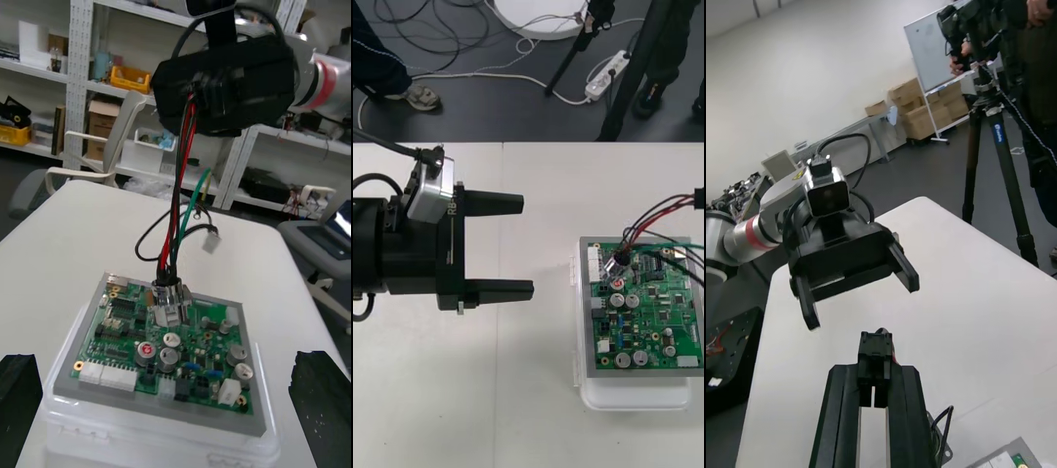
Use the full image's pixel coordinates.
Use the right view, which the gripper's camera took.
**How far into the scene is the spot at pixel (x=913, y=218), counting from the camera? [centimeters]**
110.1 centimeters.

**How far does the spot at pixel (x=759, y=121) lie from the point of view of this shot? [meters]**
Approximately 4.814 meters.

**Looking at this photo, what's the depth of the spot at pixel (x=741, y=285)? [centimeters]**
Looks like 316.2 centimeters.

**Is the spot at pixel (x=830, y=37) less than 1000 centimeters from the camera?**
yes

